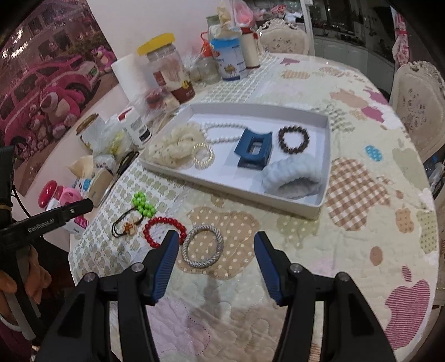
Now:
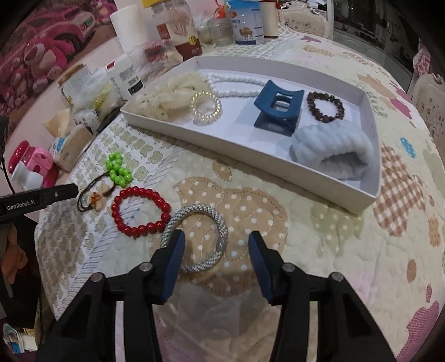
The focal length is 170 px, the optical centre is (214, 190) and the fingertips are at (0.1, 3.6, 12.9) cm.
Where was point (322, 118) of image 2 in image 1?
[288, 150]
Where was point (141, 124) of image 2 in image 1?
[156, 170]
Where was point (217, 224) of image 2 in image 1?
[216, 235]
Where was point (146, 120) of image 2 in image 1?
[161, 169]
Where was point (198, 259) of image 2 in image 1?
[206, 258]
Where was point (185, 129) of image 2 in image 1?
[190, 176]
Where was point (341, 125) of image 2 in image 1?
[293, 160]
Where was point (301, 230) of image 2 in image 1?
[270, 234]
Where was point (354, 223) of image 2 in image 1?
[312, 225]
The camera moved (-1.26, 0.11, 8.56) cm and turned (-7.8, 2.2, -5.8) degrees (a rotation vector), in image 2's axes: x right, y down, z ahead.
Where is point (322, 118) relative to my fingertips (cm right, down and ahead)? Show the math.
Same point in image 1: (288, 150)
Lens distortion: too large to triangulate
Depth by eye ≈ 16.5 cm
Right of the camera ≈ 13.2 cm
Down from the camera ≈ -8.9 cm
Offset = (right, down, depth) - fingertips = (13.2, -8.9, 16.5) - (0.1, 3.6, 12.9) = (13.1, -12.5, 3.6) cm
Between the fingers? no
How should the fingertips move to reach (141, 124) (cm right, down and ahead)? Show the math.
Same point in image 1: (156, 170)
Lens distortion: too large to triangulate
Depth by eye ≈ 21.3 cm
Right of the camera ≈ -10.3 cm
Down from the camera ≈ -9.3 cm
Offset = (right, down, depth) - fingertips = (-10.3, -9.3, 21.3) - (0.1, 3.6, 12.9) = (-10.4, -12.9, 8.4) cm
Between the fingers? no
